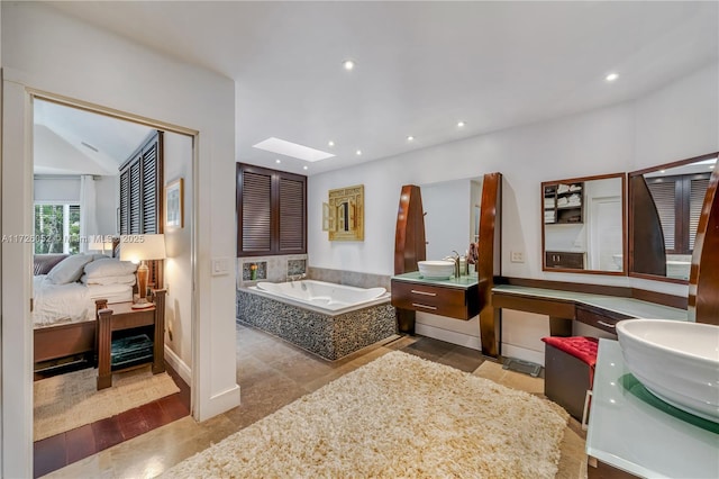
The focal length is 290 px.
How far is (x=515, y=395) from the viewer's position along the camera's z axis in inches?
88.4

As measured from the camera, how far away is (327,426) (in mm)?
1866

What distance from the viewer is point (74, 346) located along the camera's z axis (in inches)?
102

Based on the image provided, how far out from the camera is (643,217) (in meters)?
2.31

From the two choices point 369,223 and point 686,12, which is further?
point 369,223

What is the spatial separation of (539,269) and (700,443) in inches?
97.3

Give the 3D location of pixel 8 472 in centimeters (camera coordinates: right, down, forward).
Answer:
(-162, 108, 132)

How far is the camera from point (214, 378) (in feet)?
6.67

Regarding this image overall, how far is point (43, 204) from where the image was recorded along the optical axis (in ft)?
8.38

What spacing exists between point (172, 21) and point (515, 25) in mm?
1839

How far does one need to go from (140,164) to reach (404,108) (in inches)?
127

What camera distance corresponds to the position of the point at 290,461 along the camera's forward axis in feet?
5.19

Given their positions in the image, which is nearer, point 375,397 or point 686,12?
point 686,12

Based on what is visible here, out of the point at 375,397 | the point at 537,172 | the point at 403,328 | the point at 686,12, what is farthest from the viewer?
the point at 403,328

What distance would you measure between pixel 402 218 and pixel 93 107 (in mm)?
2875

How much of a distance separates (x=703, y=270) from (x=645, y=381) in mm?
1307

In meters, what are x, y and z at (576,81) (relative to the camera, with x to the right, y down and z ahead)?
(1.60, -1.16, 2.10)

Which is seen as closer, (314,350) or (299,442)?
(299,442)

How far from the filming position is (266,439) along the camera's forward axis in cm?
176

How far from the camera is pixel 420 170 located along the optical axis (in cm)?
371

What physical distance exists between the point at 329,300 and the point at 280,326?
1209mm

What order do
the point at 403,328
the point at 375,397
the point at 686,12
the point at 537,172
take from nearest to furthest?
the point at 686,12 → the point at 375,397 → the point at 537,172 → the point at 403,328

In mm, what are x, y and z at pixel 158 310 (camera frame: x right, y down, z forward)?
(-1861, 662, 2652)
